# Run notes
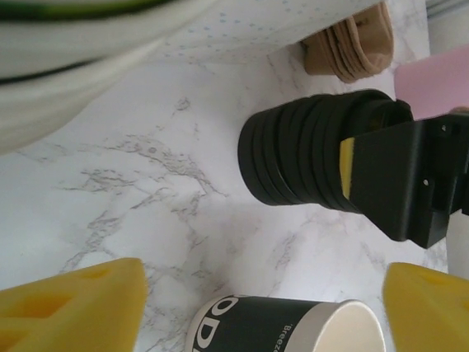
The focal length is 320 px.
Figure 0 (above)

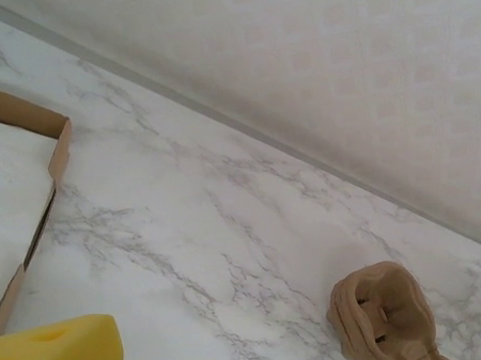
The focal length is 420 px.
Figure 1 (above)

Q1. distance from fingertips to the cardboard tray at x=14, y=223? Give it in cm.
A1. 34.7

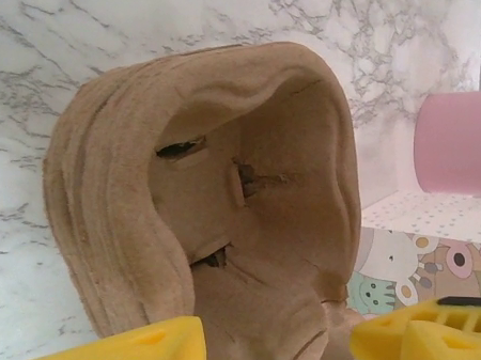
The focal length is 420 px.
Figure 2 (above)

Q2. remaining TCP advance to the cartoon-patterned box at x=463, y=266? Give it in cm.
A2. 14.1

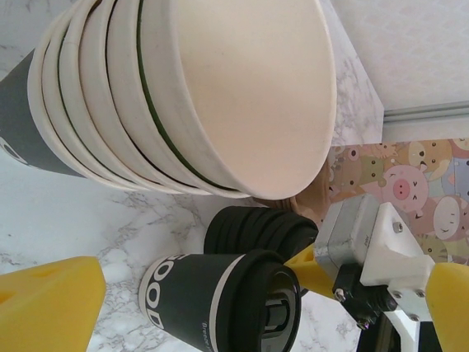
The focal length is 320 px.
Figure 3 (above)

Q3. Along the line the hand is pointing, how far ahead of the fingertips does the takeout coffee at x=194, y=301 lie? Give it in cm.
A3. 8.4

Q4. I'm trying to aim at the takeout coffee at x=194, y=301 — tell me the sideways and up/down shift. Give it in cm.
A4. left: 5.1, down: 11.6

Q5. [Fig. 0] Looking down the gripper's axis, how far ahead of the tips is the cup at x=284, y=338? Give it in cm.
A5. 3.3

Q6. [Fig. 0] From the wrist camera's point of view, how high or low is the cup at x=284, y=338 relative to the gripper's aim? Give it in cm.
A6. down: 8.0

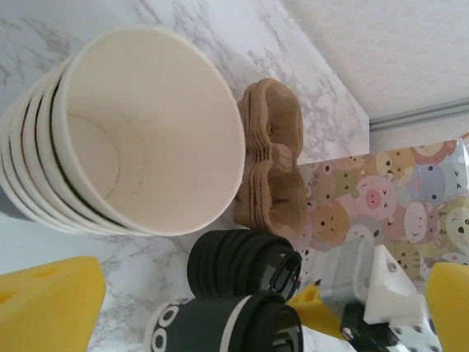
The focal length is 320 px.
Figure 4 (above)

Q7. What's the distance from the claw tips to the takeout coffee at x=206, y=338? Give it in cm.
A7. 17.1

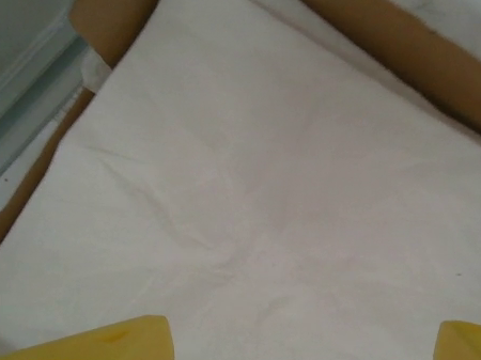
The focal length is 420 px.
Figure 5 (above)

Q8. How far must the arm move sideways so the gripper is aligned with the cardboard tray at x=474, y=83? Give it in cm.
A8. right: 6.5

